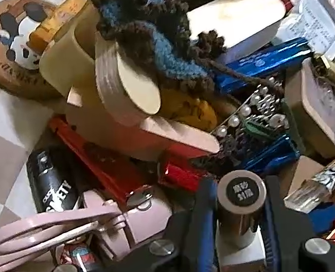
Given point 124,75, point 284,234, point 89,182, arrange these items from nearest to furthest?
1. point 284,234
2. point 124,75
3. point 89,182

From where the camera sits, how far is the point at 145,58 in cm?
15.0

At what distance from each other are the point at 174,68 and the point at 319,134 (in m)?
0.11

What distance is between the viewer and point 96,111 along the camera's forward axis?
15.8cm

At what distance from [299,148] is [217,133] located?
59 millimetres

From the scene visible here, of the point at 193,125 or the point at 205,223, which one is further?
the point at 193,125

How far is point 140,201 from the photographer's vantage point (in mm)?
162

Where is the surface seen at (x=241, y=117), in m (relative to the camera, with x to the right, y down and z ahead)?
(0.046, -0.011, 0.193)

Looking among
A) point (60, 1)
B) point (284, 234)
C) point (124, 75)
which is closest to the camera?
point (284, 234)

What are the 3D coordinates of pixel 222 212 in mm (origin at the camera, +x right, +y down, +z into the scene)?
(18, 26, 102)

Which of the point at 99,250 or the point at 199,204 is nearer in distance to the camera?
the point at 199,204

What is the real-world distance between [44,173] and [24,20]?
0.12 metres

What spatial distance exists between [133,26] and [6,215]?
0.385 ft

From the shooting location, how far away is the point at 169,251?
82mm

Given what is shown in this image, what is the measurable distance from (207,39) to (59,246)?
13.6 centimetres

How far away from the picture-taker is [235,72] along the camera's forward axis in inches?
7.12

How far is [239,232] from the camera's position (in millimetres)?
110

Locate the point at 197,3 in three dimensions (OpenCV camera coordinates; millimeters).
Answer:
(21, -102, 229)

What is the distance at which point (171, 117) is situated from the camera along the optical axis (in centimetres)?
18.8

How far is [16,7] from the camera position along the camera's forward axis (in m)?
0.21

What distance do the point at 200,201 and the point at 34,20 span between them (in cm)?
19.8

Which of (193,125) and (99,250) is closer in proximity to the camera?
(99,250)

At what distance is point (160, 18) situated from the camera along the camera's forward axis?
0.15 metres
